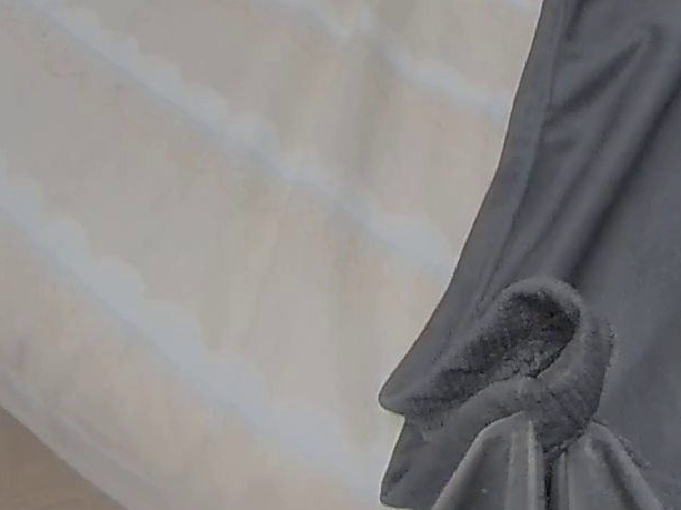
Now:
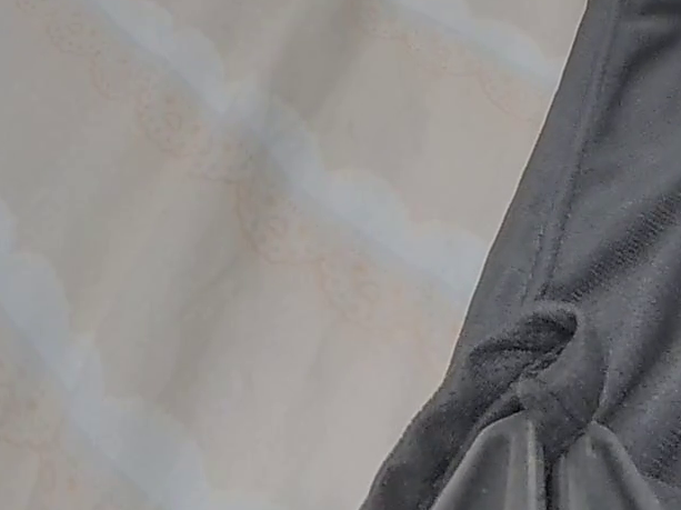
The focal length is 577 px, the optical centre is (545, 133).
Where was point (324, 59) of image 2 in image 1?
[398, 4]
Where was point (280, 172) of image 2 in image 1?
[389, 64]
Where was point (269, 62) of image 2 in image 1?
[365, 6]
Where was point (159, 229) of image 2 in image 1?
[325, 95]
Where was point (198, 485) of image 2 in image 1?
[377, 214]
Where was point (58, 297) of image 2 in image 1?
[269, 135]
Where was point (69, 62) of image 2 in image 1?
[230, 12]
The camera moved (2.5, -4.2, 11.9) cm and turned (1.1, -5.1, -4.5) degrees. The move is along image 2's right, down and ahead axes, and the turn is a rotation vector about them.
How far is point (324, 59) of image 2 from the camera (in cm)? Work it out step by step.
Match in image 1: (398, 4)
Lens distortion: too large to triangulate
Estimated depth ≈ 17.1 cm
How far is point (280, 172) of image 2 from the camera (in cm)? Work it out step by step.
Match in image 1: (389, 64)
Lens distortion: too large to triangulate
Estimated depth ≈ 14.4 cm
